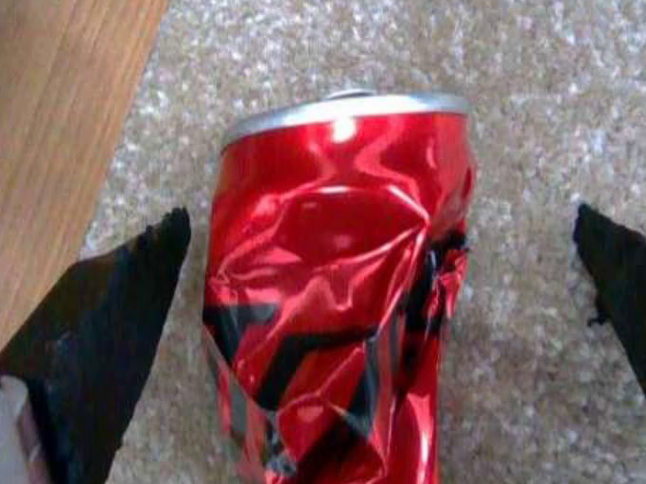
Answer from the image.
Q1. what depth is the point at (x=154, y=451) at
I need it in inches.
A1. 5.3 inches

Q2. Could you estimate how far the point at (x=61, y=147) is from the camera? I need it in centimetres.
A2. 13.6 centimetres

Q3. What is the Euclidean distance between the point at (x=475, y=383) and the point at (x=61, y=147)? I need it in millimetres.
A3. 126 millimetres

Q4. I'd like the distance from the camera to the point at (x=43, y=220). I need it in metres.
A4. 0.136 metres

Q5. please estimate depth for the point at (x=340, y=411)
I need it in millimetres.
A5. 87 millimetres

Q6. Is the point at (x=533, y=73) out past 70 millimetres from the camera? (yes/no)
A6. yes

